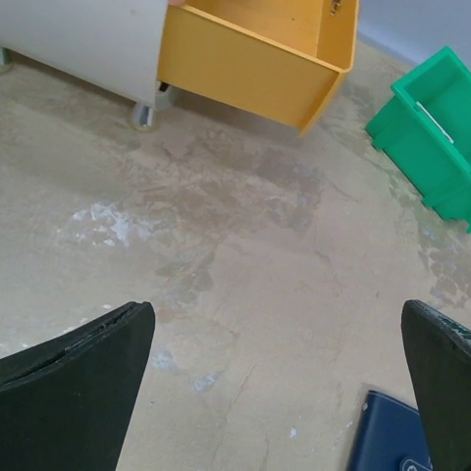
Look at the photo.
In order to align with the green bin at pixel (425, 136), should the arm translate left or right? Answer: Right!
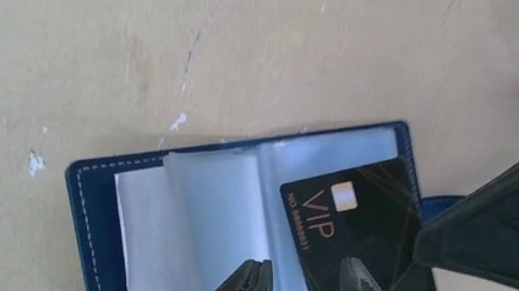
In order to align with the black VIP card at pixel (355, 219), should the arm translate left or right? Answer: Right!
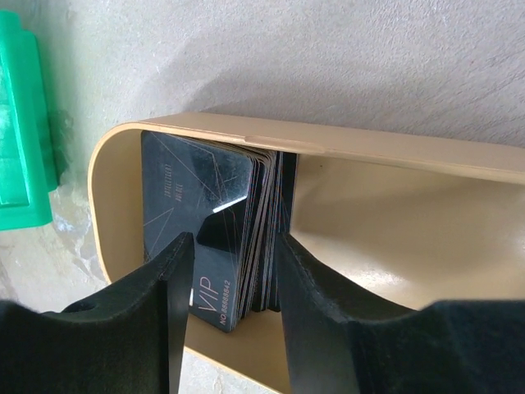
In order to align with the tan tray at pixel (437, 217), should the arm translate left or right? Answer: Right!
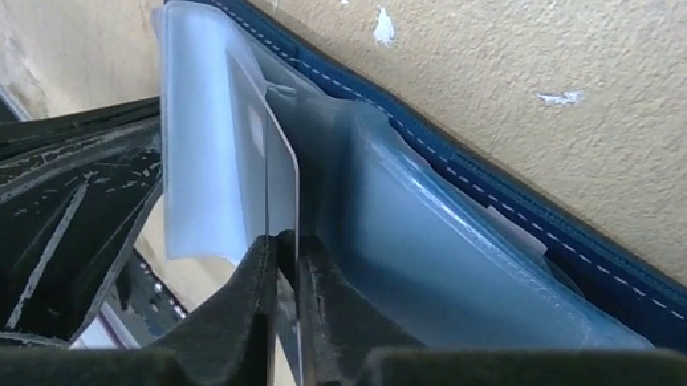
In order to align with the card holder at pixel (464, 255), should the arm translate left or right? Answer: Right!
